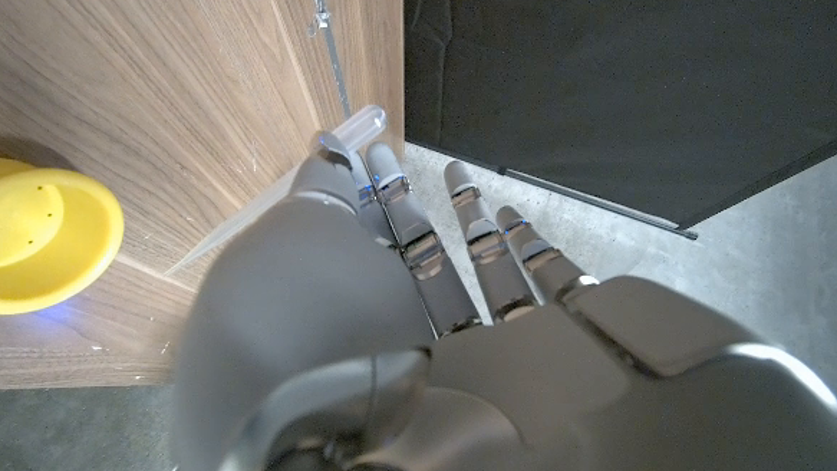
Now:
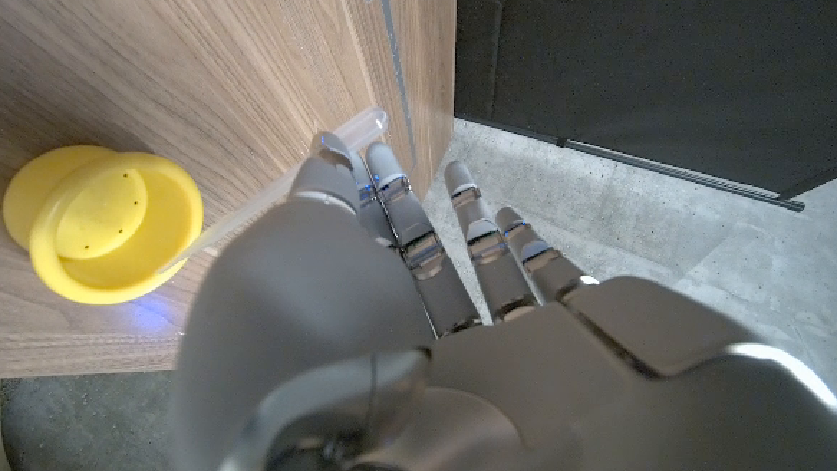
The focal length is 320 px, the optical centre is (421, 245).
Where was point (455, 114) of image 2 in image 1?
[406, 138]
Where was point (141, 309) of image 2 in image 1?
[48, 322]
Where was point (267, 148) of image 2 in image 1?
[201, 165]
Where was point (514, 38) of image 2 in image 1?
[457, 75]
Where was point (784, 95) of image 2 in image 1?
[673, 143]
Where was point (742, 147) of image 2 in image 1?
[647, 183]
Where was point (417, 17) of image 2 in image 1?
[363, 51]
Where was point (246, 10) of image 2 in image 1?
[181, 39]
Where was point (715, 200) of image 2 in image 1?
[631, 228]
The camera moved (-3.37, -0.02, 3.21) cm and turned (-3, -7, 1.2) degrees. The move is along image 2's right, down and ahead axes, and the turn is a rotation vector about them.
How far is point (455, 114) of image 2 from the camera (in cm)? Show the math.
Same point in image 1: (406, 138)
Lens distortion: small, but non-square pixels can throw off triangulation
Depth by eye ≈ 100.1 cm
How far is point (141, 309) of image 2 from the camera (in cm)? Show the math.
Same point in image 1: (48, 322)
Lens distortion: small
Without the rotation = (48, 322) rotated by (3, 7, -1.2) degrees = (134, 303)
Parallax in x = 134 - 141 = -7 px, too small to triangulate
Depth by eye ≈ 25.5 cm
